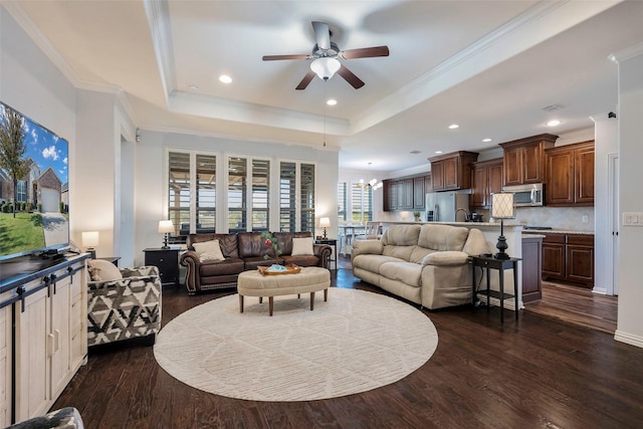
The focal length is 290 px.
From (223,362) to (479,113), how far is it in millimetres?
4658

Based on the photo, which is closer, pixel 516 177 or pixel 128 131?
pixel 128 131

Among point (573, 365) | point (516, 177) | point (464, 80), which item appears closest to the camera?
point (573, 365)

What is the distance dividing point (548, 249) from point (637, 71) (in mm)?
3659

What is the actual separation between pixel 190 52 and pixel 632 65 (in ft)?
14.7

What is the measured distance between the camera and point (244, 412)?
1821mm

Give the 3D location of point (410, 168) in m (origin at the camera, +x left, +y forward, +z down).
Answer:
(-2.91, 9.64, -1.51)

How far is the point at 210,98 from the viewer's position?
185 inches

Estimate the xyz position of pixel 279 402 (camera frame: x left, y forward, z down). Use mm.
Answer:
(271, 1910, 1219)

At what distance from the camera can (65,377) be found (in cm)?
204

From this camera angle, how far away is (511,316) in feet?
11.7

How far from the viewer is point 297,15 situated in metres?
2.76

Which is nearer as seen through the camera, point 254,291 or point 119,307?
point 119,307

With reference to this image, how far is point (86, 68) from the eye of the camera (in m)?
3.21

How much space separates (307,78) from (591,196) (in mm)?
5245

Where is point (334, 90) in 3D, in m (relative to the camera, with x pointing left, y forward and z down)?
(-0.19, 4.34, -1.82)

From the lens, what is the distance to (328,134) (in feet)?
18.7

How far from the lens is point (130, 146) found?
506 centimetres

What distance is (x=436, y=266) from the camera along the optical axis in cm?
372

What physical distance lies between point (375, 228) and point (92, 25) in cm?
749

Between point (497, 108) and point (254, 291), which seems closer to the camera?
point (254, 291)

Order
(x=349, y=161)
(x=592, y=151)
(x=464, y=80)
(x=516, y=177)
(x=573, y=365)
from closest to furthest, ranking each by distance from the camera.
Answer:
(x=573, y=365), (x=464, y=80), (x=592, y=151), (x=516, y=177), (x=349, y=161)

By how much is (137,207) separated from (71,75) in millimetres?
2444
